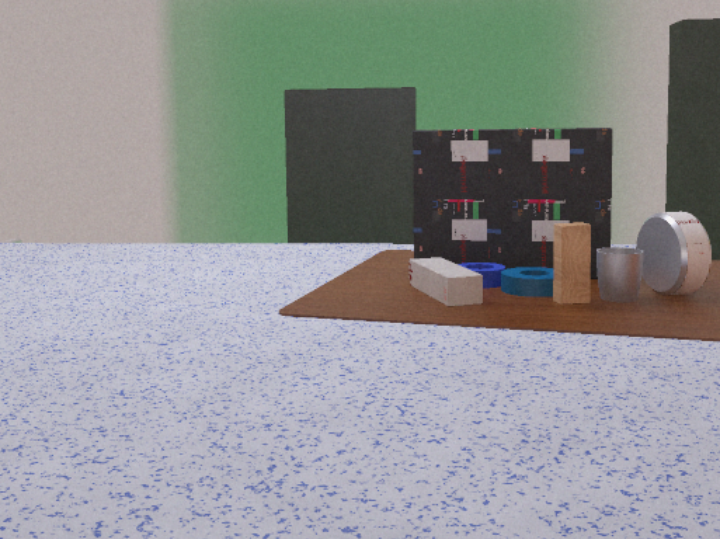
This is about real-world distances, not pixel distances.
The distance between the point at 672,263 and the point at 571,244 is 10.8 centimetres.
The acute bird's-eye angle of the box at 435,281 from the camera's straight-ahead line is 16 deg.
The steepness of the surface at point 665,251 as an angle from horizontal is 90 deg.
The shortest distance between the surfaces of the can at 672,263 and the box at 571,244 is 8.4 centimetres.
